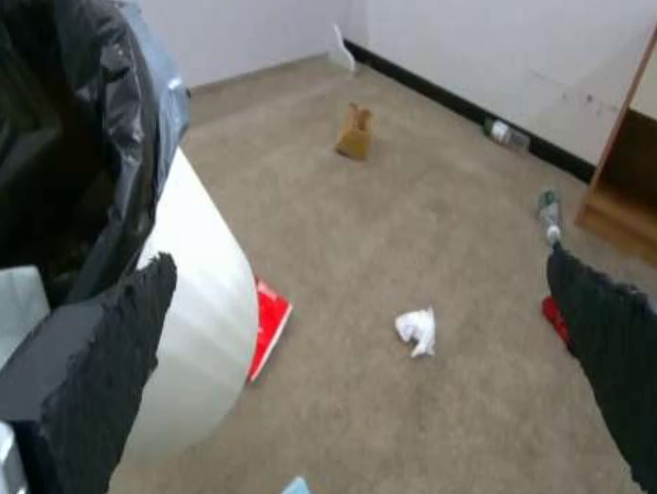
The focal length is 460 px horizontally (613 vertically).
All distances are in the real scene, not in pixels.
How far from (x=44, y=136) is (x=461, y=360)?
0.733 metres

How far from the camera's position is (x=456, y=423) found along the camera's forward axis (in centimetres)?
76.6

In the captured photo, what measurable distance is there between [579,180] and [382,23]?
896mm

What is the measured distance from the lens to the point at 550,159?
1660 mm

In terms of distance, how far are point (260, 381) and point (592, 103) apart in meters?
1.389

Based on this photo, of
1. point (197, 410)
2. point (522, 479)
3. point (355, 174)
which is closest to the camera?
point (197, 410)

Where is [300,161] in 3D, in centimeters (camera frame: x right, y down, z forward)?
(-7.7, -17.7, 129.3)

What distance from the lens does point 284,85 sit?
5.464 feet

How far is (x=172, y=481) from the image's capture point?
59.9 cm

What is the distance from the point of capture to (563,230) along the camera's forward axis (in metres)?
1.309

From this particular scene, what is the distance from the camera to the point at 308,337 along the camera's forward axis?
0.834m

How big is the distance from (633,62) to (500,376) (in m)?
1.072

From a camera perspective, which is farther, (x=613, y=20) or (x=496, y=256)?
(x=613, y=20)

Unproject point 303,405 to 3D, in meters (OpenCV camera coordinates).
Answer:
(-0.040, 0.191, 0.727)

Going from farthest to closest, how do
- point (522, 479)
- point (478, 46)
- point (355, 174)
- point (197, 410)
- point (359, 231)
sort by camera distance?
1. point (478, 46)
2. point (355, 174)
3. point (359, 231)
4. point (522, 479)
5. point (197, 410)

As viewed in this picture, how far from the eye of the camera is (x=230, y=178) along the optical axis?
3.782 ft

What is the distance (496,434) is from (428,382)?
12.8cm

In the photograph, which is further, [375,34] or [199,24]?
[375,34]

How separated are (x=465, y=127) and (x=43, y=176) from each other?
1.575 metres

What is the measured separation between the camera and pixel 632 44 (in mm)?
1457

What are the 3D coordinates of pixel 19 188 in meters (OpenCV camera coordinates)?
(-0.253, -0.036, 0.375)

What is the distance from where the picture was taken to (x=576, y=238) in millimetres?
1296

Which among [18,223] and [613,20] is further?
[613,20]
